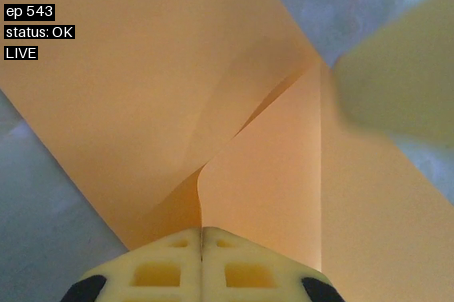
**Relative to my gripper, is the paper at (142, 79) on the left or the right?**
left

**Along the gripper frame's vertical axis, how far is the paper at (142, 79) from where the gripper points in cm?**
up: 3.8 cm

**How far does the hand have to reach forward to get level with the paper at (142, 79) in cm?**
2.3 cm

